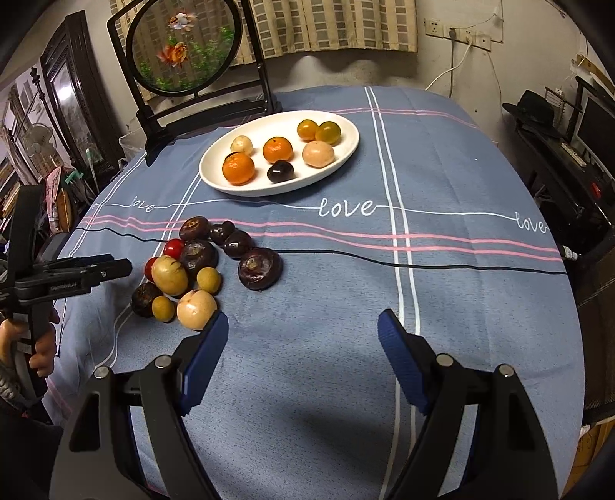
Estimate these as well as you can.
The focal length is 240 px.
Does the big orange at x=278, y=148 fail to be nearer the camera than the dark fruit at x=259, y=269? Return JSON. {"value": "yes"}
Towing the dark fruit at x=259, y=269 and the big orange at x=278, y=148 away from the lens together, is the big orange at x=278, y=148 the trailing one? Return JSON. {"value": "no"}
